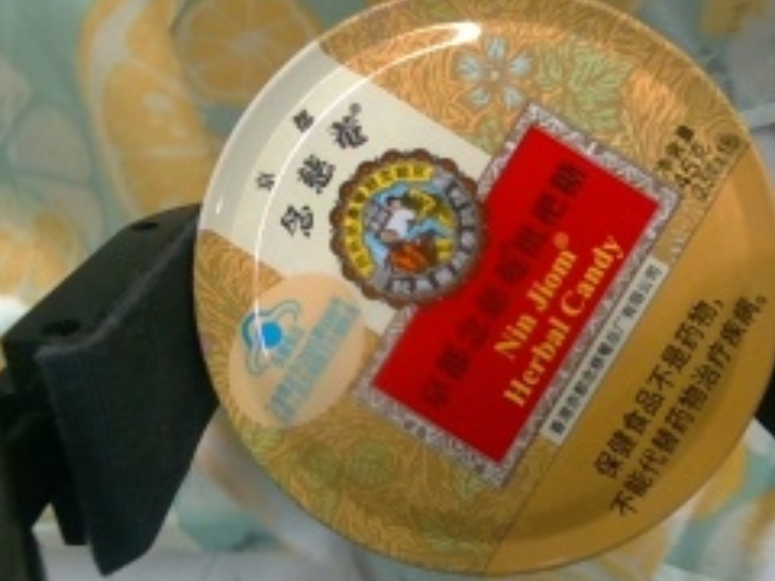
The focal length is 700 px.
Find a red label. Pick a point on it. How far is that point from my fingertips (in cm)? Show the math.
Where the fingertips would meet: pixel (460, 285), depth: about 10.8 cm
Red label: pixel (473, 359), depth: about 7.5 cm
Forward = object depth - fingertip depth = 7.5 - 10.8 = -3.3 cm
Right of the fingertips: about 0.0 cm
Down from the fingertips: about 0.9 cm
Total distance = sqrt(forward^2 + right^2 + down^2) = sqrt((-3.3)^2 + 0.0^2 + 0.9^2) = 3.4 cm
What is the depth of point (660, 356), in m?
0.075
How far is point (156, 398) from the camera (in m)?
0.075
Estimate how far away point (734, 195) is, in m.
0.076
